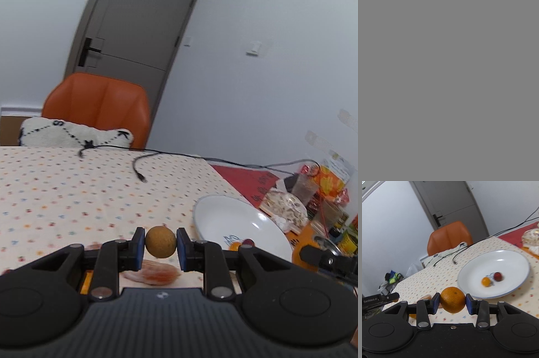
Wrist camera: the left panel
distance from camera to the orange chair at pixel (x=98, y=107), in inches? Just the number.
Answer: 32.4
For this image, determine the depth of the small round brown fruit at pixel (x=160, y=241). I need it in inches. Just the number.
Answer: 5.4
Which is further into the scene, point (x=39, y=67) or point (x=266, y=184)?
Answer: point (x=39, y=67)
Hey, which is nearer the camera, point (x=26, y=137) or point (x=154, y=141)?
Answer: point (x=26, y=137)
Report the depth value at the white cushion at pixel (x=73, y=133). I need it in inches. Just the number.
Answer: 27.9
